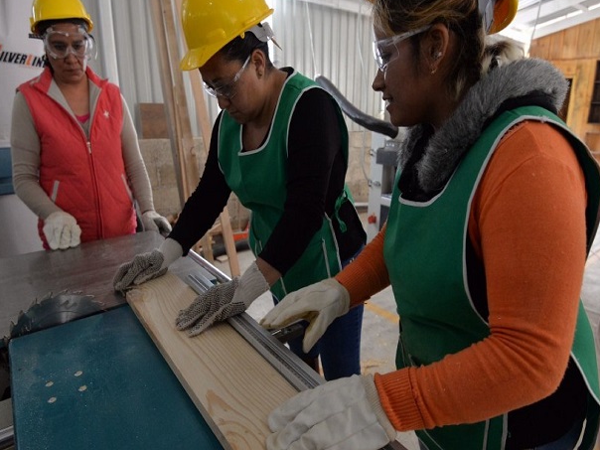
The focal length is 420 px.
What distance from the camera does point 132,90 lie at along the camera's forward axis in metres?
4.46

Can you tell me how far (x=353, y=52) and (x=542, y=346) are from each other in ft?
21.2

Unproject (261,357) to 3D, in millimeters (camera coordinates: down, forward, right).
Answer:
(323, 1018, -93)

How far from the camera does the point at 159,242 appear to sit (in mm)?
1957

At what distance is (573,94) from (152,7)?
8.77 meters

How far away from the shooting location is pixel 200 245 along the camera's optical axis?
4.42 meters

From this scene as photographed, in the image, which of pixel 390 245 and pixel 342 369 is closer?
pixel 390 245

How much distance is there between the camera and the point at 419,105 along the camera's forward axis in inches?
34.1

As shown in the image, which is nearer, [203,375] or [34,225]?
[203,375]

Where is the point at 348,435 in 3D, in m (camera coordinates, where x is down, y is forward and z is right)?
(0.36, 0.70, 0.08)

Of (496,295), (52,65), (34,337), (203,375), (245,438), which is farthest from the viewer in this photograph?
(52,65)

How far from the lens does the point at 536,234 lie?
0.59 metres

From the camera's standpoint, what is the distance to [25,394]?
0.92 metres

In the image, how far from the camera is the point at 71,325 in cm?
122

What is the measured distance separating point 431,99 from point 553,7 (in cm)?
900

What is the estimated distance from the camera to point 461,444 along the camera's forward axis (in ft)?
2.97

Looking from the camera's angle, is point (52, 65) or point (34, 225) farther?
point (34, 225)

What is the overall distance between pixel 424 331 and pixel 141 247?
140 cm

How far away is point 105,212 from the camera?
7.12ft

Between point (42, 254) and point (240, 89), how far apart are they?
3.87 ft

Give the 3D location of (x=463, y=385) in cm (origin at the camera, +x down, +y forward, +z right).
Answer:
(25, 64, 25)

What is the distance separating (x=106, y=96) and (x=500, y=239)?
6.96 feet

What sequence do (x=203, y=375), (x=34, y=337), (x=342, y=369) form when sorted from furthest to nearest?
(x=342, y=369) > (x=34, y=337) > (x=203, y=375)
